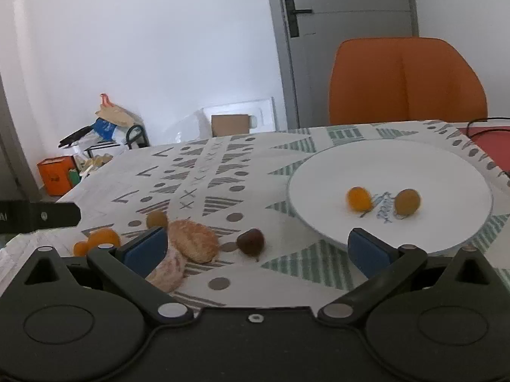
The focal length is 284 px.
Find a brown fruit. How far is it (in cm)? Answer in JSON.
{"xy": [250, 242], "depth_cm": 24.1}
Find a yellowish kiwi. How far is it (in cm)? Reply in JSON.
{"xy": [407, 202], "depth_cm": 23.8}
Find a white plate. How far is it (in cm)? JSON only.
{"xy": [437, 173], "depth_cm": 26.8}
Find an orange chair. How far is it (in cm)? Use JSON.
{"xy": [405, 82], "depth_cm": 68.9}
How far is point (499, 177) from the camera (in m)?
0.241
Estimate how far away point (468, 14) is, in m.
0.811
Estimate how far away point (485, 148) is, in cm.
34.5
